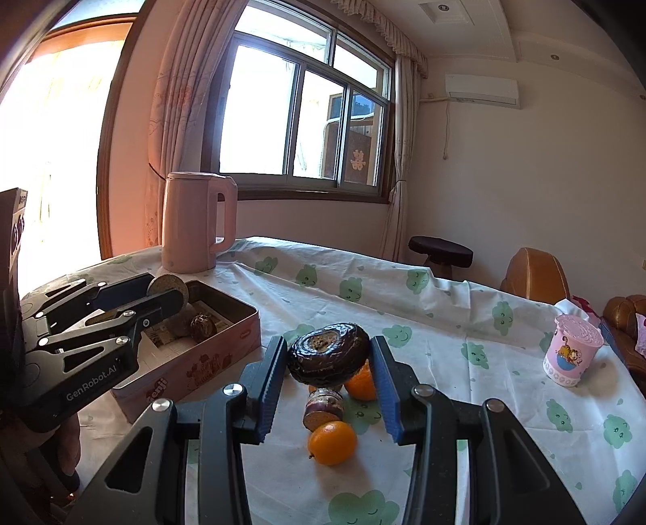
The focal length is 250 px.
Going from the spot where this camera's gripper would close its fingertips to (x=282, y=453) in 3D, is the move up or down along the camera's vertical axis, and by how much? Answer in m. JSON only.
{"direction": "down", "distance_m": 0.105}

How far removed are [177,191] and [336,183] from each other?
159.9 cm

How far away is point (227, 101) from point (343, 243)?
1373mm

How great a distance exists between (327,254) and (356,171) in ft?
5.82

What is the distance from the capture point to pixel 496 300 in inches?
14.44

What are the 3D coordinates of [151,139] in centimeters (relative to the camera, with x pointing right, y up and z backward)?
(-74.7, 59.2, -73.8)

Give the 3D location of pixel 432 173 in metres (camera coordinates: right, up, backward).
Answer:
(1.086, 1.072, -2.206)

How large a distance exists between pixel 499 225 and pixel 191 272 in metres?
2.42

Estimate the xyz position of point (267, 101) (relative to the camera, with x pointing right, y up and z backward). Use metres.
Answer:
(-0.363, 1.097, -1.222)

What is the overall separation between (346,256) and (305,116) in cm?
147.5

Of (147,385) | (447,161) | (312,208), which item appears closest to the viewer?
(147,385)

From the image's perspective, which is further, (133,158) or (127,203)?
(127,203)

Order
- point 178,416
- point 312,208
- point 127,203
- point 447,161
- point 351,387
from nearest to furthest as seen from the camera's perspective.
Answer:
1. point 178,416
2. point 351,387
3. point 127,203
4. point 312,208
5. point 447,161

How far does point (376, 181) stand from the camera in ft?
7.23

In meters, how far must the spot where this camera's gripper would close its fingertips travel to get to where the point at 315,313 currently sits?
0.26

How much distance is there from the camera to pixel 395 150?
2.05 meters

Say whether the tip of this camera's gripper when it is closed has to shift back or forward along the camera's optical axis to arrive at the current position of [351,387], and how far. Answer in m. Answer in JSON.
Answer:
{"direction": "forward", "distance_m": 0.092}

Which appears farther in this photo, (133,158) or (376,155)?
(376,155)

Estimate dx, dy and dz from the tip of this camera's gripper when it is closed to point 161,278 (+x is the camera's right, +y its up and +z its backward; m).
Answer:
(-0.119, 0.036, -0.021)

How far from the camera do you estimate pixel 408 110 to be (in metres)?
1.87

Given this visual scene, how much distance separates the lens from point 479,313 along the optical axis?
360 millimetres

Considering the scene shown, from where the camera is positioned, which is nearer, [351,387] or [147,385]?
[147,385]

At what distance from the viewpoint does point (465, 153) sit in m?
1.93

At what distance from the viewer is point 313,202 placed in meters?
1.64

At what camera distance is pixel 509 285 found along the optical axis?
140.8 cm

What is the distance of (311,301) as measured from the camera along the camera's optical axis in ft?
1.38

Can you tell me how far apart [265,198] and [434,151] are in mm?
1857
